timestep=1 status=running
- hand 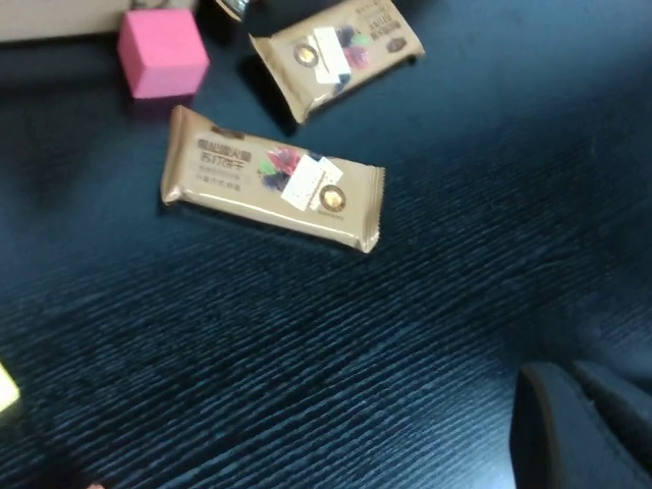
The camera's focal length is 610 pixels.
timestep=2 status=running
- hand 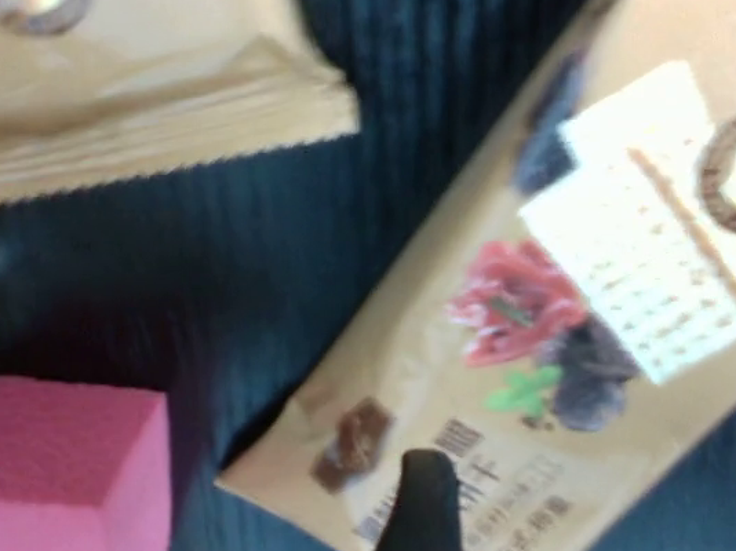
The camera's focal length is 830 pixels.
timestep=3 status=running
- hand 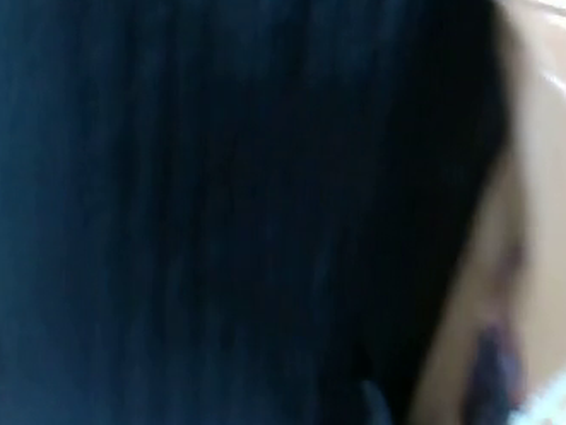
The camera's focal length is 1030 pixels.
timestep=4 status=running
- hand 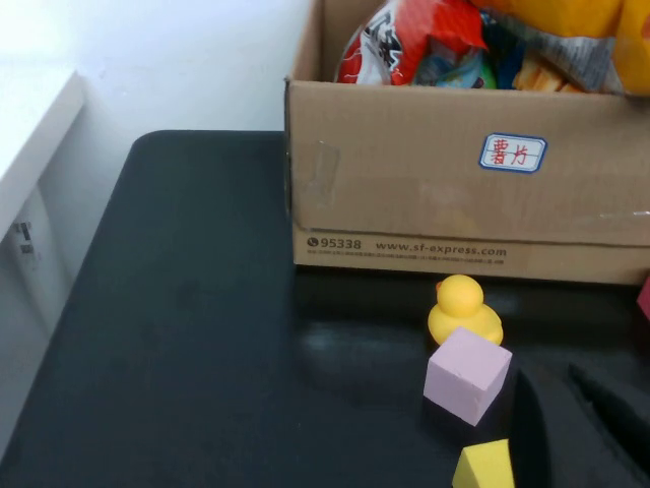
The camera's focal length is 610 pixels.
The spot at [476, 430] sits 37.4 cm from the camera.
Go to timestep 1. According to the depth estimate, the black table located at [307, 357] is 36.3 cm from the camera.
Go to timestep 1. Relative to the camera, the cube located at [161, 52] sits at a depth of 36.3 cm.
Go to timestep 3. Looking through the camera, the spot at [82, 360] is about 12.2 cm away.
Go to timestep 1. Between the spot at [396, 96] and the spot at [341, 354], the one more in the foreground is the spot at [341, 354].
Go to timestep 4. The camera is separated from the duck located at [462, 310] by 40.8 cm.
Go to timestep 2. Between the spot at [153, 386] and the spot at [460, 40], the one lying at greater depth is the spot at [153, 386].
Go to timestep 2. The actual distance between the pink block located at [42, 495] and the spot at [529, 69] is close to 9.9 cm.
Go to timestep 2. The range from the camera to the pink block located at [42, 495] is 12.5 cm.
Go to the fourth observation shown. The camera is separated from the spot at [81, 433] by 36.9 cm.
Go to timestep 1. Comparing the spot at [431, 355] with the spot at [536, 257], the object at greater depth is the spot at [536, 257].
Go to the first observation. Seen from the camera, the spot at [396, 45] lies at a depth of 45.8 cm.
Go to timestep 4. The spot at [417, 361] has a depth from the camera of 41.3 cm.
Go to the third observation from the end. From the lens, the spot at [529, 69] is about 13.1 cm away.
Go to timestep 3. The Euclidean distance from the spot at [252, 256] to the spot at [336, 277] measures 1.0 cm.
